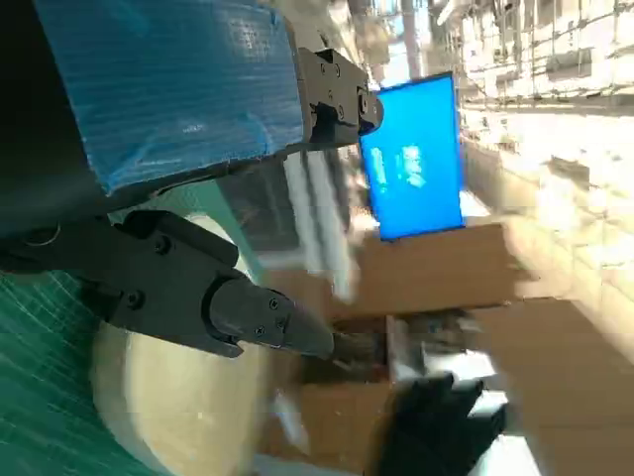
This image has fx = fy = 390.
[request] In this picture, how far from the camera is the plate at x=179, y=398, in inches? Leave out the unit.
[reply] 15.5
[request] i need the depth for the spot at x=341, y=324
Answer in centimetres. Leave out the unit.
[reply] 336.2
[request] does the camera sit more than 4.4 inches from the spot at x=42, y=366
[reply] Yep.
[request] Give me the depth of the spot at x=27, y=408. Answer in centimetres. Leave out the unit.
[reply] 23.5
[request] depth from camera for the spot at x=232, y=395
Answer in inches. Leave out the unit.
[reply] 17.6
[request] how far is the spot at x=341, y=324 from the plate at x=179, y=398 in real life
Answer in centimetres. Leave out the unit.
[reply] 304.3
